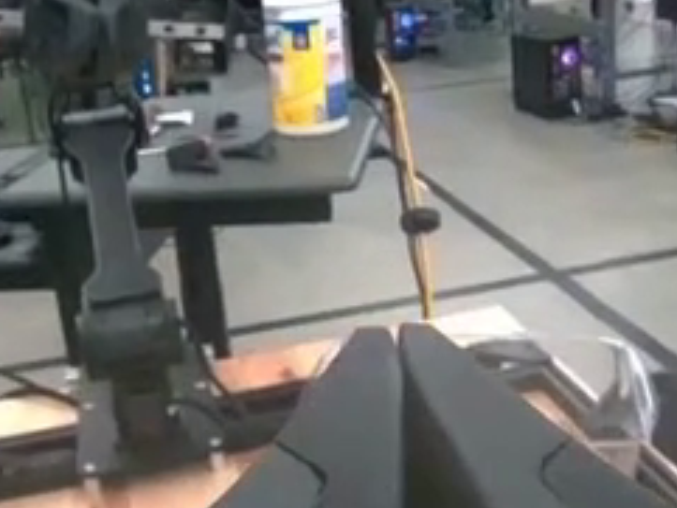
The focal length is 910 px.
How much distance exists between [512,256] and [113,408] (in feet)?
9.066

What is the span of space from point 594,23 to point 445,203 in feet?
5.680

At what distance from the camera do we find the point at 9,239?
118.6cm

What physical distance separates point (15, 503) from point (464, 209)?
3345mm

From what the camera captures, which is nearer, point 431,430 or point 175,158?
point 431,430

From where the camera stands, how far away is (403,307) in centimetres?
313.9

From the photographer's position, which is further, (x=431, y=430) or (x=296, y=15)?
(x=296, y=15)

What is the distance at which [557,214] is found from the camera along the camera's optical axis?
3.785 meters

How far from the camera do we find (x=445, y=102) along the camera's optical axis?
5826 mm

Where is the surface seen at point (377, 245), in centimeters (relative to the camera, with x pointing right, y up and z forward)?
(15.6, 3.8, 370.2)

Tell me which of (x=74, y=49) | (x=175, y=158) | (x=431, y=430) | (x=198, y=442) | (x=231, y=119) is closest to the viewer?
(x=431, y=430)

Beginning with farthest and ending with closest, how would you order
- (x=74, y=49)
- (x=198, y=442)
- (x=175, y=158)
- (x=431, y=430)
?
(x=175, y=158)
(x=198, y=442)
(x=74, y=49)
(x=431, y=430)

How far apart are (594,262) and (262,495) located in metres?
3.353

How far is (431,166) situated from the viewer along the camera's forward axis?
4607mm

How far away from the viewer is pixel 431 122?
541.4cm

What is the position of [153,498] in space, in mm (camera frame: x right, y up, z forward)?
(-153, -200, 750)

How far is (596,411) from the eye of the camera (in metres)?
0.776

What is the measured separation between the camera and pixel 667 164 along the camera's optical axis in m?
4.269

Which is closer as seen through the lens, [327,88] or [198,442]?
[198,442]

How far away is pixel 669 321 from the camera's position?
283.1 cm

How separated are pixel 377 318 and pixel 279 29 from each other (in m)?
1.929

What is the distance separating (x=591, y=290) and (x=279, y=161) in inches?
84.76

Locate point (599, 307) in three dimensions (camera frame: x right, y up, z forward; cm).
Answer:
(83.8, -16.9, 295.8)
